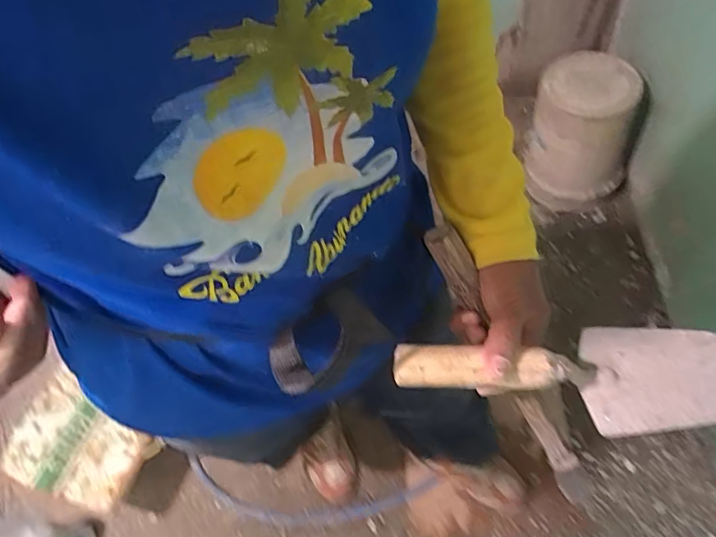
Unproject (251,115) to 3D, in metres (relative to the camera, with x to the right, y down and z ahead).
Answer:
(-0.046, -0.068, 0.227)

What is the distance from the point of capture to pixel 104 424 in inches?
46.42

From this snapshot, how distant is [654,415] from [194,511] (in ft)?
3.863

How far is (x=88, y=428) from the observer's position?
1.179 m

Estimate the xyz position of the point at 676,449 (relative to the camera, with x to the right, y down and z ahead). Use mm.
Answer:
(764, 434, 1129)

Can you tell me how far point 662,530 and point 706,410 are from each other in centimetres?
91.8

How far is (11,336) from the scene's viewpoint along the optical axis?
0.315m

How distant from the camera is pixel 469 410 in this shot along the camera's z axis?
0.788m

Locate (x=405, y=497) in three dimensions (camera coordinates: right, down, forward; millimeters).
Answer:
(115, 549, 1189)

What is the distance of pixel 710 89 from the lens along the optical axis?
110.8cm

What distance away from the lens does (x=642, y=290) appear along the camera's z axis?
134.2cm

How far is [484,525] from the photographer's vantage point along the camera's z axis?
112.5cm

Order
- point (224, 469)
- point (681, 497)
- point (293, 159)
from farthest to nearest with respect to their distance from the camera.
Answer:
point (224, 469) > point (681, 497) > point (293, 159)

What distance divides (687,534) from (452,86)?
117.5 centimetres

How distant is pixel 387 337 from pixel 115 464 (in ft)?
3.109

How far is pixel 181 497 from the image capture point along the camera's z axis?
1281 mm

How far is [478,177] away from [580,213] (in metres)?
1.258

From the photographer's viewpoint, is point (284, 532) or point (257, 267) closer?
point (257, 267)

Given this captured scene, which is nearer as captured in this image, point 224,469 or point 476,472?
point 476,472

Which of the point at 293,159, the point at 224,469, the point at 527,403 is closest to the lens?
the point at 293,159

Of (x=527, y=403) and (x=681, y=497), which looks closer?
(x=527, y=403)

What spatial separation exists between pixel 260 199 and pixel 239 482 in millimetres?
1171

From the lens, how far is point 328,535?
46.26 inches
